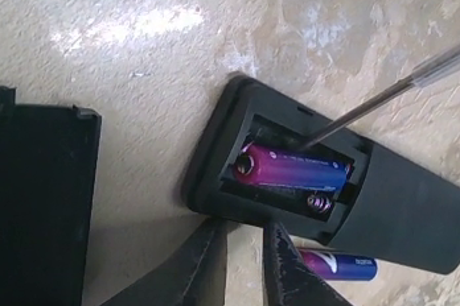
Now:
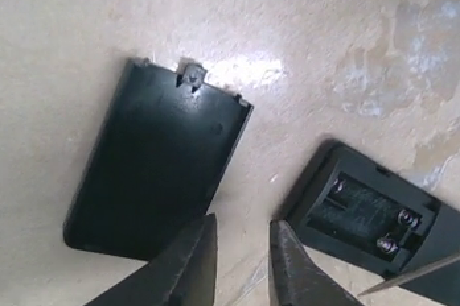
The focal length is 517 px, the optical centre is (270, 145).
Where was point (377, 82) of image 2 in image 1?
[269, 67]
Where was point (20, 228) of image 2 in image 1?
out of view
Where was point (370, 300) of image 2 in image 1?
hidden
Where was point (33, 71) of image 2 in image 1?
out of view
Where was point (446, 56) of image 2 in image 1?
[348, 23]
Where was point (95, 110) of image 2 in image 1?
out of view
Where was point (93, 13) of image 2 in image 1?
out of view
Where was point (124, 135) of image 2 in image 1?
out of view
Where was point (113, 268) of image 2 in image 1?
out of view
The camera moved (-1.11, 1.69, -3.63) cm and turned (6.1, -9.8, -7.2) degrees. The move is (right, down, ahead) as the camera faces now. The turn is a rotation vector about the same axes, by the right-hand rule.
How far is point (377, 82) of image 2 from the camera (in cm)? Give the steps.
In image 1: (269, 67)
Lens distortion: small
Corrected for the turn = (269, 67) rotated by (-6.1, 9.8, 7.2) degrees = (364, 128)
Parallax in y = 128 − 82 = 46 px
Pixels from centre = 128 − 145 = -17 px
Depth = (focal length × move down − pixels from centre × move ahead) ÷ parallax = (517 × 1.69 − (-17) × (-3.63)) ÷ 46 = (873.73 − 61.71) ÷ 46 = 812.02 ÷ 46 = 17.7 cm
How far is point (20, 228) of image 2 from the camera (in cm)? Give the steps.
In image 1: out of view, so can't triangulate
Estimated depth ≈ 14.3 cm
